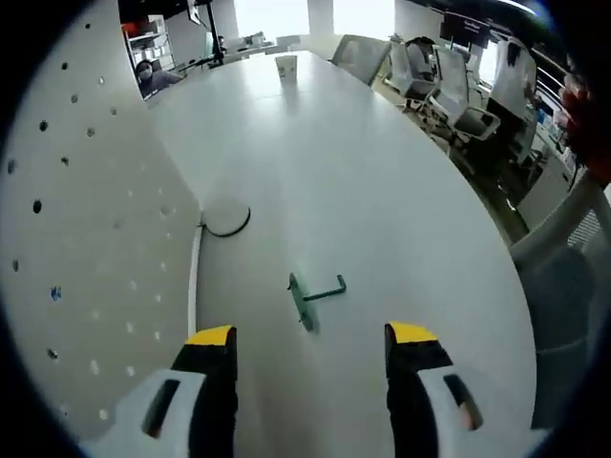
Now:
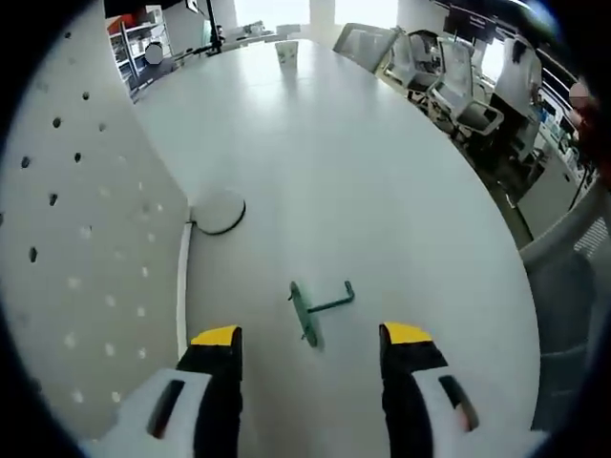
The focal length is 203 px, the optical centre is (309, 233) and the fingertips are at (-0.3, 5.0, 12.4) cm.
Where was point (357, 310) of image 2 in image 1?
[350, 299]
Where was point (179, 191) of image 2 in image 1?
[191, 196]
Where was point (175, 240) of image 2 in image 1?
[187, 241]
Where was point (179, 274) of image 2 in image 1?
[191, 271]
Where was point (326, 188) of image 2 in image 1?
[324, 194]
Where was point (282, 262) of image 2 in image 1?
[283, 258]
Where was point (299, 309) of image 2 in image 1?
[296, 298]
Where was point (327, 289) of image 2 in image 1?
[323, 281]
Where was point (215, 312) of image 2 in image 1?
[222, 305]
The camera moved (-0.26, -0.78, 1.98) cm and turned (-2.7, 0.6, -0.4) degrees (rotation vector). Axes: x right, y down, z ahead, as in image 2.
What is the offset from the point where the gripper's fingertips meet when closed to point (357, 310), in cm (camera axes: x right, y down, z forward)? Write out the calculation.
Same point in image 1: (350, 299)
Lens distortion: too large to triangulate
Estimated depth ≈ 13.2 cm
Right of the camera ≈ 3.4 cm
Down from the camera ≈ 5.4 cm
Offset = (right, down, depth) - fingertips = (3.4, 5.4, 13.2) - (-0.3, 5.0, 12.4) = (3.7, 0.4, 0.8) cm
If I closed now, would that point be between the fingertips? maybe
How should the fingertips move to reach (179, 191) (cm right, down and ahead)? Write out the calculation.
Same point in image 1: (191, 196)
Lens distortion: too large to triangulate
Estimated depth ≈ 15.5 cm
Right of the camera ≈ -11.9 cm
Down from the camera ≈ -3.9 cm
Offset = (right, down, depth) - fingertips = (-11.9, -3.9, 15.5) - (-0.3, 5.0, 12.4) = (-11.6, -8.9, 3.1) cm
If I closed now, would that point be between the fingertips? no
